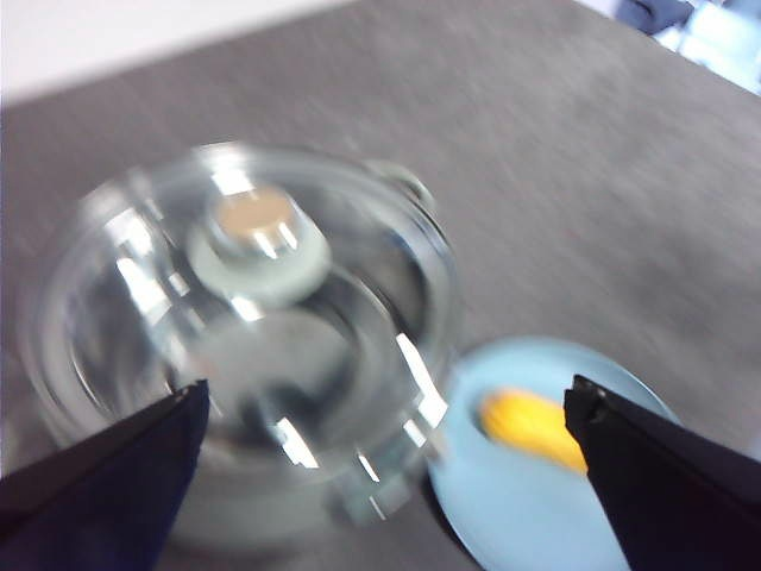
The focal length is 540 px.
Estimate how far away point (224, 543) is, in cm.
8.3
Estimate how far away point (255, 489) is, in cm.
9.5
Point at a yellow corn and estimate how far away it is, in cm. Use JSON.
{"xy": [529, 431], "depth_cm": 10.1}
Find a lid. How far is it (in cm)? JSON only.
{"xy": [283, 276], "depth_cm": 28.4}
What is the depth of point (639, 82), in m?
0.758
